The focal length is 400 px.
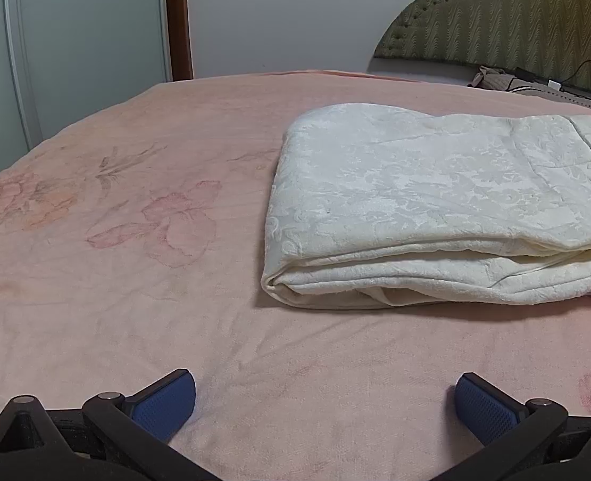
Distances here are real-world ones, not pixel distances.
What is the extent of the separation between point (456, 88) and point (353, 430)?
2.253 ft

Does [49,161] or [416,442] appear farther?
[49,161]

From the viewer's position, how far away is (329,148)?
24.5cm

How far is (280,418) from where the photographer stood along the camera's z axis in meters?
0.127

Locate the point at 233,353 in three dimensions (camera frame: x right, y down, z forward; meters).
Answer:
(-0.025, 0.045, 0.153)

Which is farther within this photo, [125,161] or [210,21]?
[210,21]

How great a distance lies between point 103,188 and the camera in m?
0.291

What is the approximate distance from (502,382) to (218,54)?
1604 millimetres

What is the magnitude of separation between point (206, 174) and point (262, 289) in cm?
14.8

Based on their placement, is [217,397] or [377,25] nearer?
[217,397]

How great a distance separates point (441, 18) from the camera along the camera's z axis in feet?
3.924

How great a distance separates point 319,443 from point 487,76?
1.388 meters

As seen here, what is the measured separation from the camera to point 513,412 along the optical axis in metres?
0.086

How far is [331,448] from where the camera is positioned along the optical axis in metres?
0.116

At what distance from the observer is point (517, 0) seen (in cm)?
107.2

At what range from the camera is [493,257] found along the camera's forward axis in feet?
0.527

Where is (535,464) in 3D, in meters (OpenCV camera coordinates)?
(0.051, 0.047, 0.063)
